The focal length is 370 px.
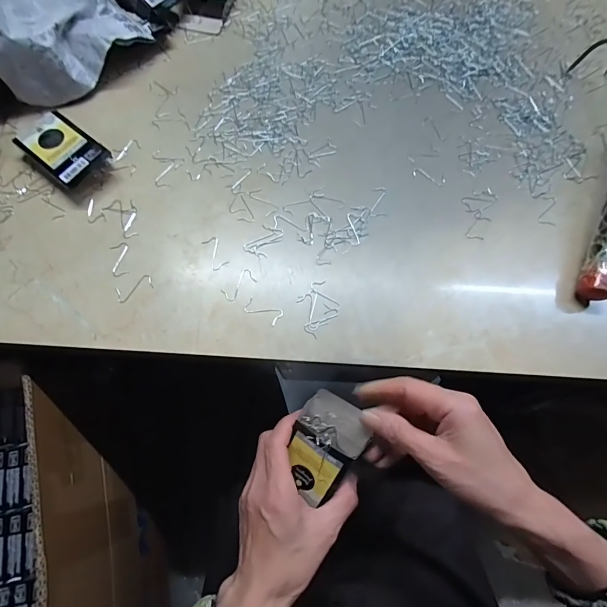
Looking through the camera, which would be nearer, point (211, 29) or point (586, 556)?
point (586, 556)

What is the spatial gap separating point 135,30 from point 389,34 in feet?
0.99

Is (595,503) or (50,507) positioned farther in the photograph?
(595,503)

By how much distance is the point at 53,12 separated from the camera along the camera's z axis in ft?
1.24

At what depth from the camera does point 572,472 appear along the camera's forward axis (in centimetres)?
67.5

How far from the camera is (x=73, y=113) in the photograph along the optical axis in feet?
1.33

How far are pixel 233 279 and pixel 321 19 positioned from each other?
0.37m

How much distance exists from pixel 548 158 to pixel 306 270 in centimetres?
29.7

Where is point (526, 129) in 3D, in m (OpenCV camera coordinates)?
(0.246, -0.193, 0.437)

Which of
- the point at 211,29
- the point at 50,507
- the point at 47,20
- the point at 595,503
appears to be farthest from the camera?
the point at 595,503

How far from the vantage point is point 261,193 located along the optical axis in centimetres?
39.0

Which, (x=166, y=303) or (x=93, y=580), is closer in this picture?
(x=166, y=303)

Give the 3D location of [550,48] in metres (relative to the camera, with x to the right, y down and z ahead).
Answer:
(0.299, -0.311, 0.484)

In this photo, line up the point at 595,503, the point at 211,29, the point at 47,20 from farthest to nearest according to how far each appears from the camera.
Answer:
the point at 595,503, the point at 211,29, the point at 47,20

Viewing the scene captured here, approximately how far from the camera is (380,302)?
1.163 feet

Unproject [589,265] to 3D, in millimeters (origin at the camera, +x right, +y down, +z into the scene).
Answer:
(261, -34, 360)

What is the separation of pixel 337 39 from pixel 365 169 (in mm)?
197

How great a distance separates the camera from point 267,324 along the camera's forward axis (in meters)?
0.34

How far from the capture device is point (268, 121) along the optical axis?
421 millimetres

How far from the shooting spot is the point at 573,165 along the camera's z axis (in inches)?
16.63

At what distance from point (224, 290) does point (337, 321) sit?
10.9 centimetres

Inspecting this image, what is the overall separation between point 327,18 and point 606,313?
1.515ft

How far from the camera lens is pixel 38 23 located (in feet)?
1.21
